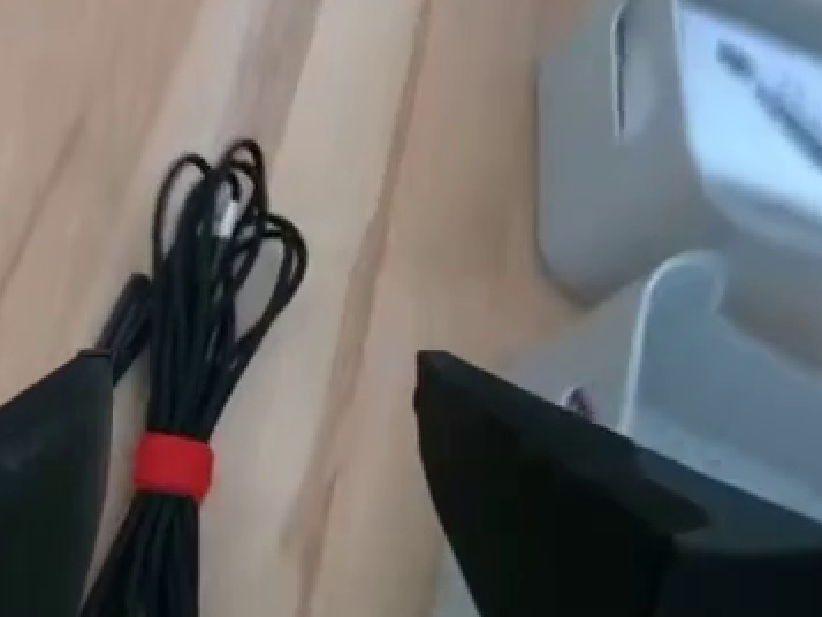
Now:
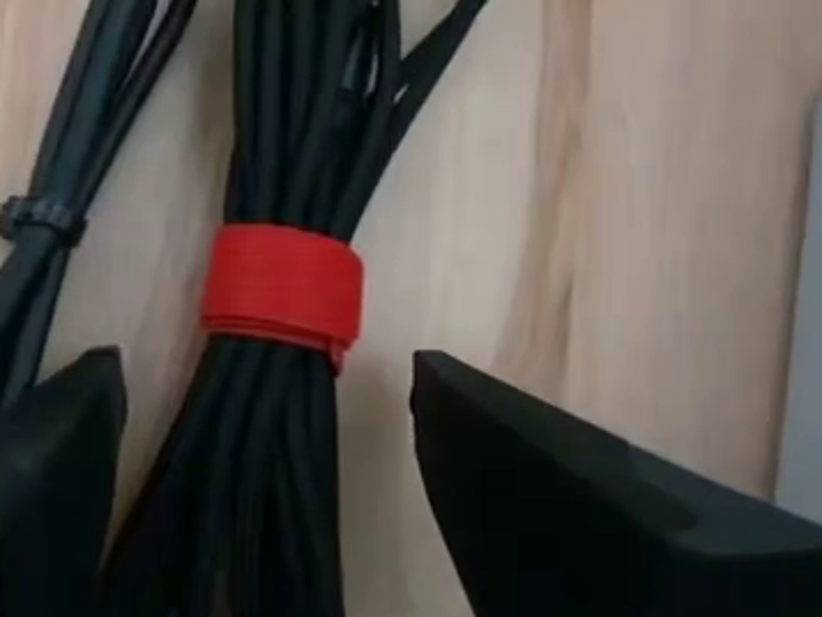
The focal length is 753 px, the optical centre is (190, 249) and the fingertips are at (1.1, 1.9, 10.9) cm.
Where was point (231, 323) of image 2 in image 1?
[147, 485]
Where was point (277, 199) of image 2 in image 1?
[174, 424]
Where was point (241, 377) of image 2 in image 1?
[143, 511]
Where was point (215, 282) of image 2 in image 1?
[140, 462]
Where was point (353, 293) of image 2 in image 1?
[208, 469]
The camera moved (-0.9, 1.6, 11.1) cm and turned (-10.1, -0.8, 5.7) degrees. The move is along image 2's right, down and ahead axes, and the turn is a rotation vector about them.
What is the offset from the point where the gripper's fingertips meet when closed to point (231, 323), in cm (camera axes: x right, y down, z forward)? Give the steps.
Same point in image 1: (147, 485)
Lens distortion: small
Corrected for the turn = (147, 485) rotated by (10.1, 0.8, -5.7) degrees = (175, 348)
Parallax in x = 175 - 231 = -56 px
Pixels from centre = 175 - 190 = -15 px
Depth = (focal length × move right - pixels from centre × move ahead) / parallax = (753 × (-0.9) - (-15) × 11.1) / (-56) = (-677.7 - (-166.5)) / (-56) = -511.2 / (-56) = 9.1 cm
Right of the camera = (x - centre x) × depth / focal length = (231 - 190) × 9.1 / 753 = 0.5 cm
Down from the camera = (y - centre y) × depth / focal length = (323 - 249) × 9.1 / 753 = 0.9 cm
From the fingertips = (right, down, depth) - fingertips = (0.5, 0.9, 9.1) - (1.1, 1.9, 10.9) = (-0.6, -1.0, -1.8) cm
Between the fingers? maybe
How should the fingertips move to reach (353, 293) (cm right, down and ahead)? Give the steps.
Same point in image 1: (208, 469)
Lens distortion: small
Corrected for the turn = (208, 469) rotated by (10.1, 0.8, -5.7) degrees = (232, 328)
Parallax in x = 232 - 353 = -121 px
Pixels from centre = 232 - 190 = 42 px
Depth = (focal length × move right - pixels from centre × move ahead) / parallax = (753 × (-0.9) - 42 × 11.1) / (-121) = (-677.7 - 466.2) / (-121) = -1143.9 / (-121) = 9.5 cm
Right of the camera = (x - centre x) × depth / focal length = (353 - 190) × 9.5 / 753 = 2.1 cm
Down from the camera = (y - centre y) × depth / focal length = (293 - 249) × 9.5 / 753 = 0.6 cm
From the fingertips = (right, down, depth) - fingertips = (2.1, 0.6, 9.5) - (1.1, 1.9, 10.9) = (1.0, -1.3, -1.4) cm
Between the fingers? maybe
